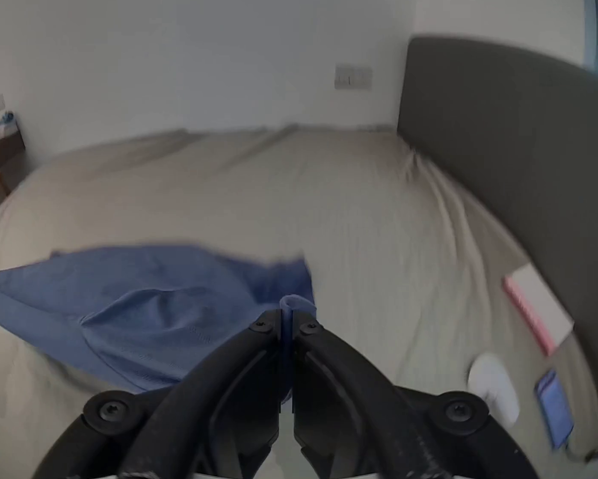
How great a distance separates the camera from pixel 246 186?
64.2 centimetres

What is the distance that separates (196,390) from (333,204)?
1.857 ft

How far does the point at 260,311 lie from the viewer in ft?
1.237

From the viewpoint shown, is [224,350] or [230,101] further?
[230,101]

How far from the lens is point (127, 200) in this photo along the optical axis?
1.904 feet

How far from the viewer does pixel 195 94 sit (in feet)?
2.935

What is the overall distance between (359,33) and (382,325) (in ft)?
3.616

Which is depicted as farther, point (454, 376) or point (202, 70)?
point (202, 70)

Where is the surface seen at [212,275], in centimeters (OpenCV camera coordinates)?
(-15.7, 6.9, 42.6)

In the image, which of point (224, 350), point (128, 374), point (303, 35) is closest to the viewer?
point (224, 350)

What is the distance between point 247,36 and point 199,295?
996mm

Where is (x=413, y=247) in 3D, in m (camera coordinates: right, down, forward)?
(0.249, 0.021, 0.494)

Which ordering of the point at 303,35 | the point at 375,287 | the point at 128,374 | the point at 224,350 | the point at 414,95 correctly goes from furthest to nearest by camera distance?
the point at 414,95 > the point at 303,35 > the point at 375,287 > the point at 128,374 > the point at 224,350

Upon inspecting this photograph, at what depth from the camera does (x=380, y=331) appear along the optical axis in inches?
14.10

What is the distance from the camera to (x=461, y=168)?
2.257ft

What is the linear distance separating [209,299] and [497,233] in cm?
70.7

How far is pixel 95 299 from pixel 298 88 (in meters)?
1.065

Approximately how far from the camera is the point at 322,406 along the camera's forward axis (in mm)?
71

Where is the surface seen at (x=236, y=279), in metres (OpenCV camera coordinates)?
(-0.111, 0.073, 0.423)

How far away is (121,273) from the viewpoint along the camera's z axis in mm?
405

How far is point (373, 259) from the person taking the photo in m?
0.470

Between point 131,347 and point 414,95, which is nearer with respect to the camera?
point 131,347

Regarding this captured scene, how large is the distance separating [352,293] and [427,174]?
0.559 m
